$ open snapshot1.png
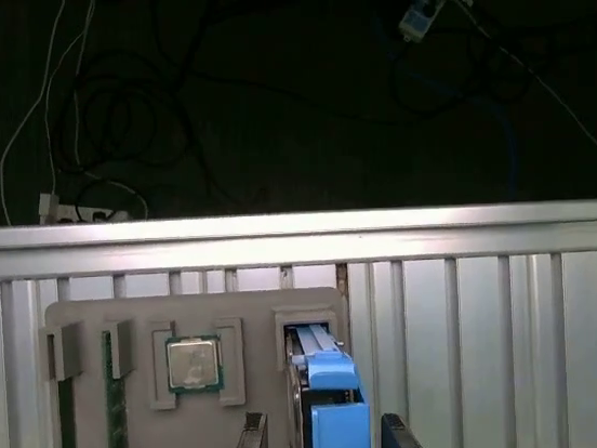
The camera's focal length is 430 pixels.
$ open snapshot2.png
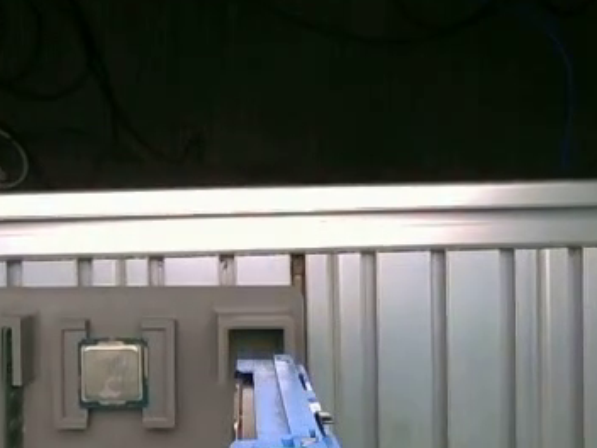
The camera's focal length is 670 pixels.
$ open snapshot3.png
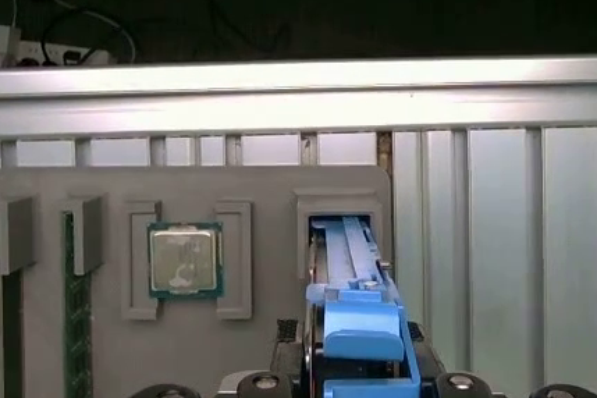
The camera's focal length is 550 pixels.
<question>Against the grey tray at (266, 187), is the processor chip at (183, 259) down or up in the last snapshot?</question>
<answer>down</answer>
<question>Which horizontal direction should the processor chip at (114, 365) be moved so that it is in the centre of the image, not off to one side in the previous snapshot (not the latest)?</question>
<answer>right</answer>
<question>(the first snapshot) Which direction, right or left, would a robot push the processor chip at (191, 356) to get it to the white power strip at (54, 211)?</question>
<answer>left</answer>
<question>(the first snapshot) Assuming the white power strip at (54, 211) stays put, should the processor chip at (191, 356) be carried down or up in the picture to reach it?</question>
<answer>up</answer>
